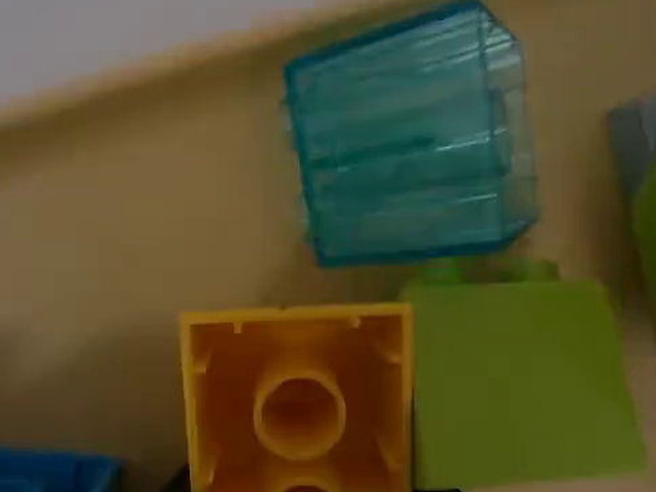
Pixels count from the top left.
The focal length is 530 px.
The span of the teal brick located at <408, 142> from edge to edge is four centimetres.
A string stretched from the yellow brick located at <302, 460> to the teal brick located at <408, 142> would measure five centimetres.
The camera sees the teal brick located at <408, 142> at a depth of eight centimetres.
The camera sees the yellow brick located at <302, 460> at a depth of seven centimetres.
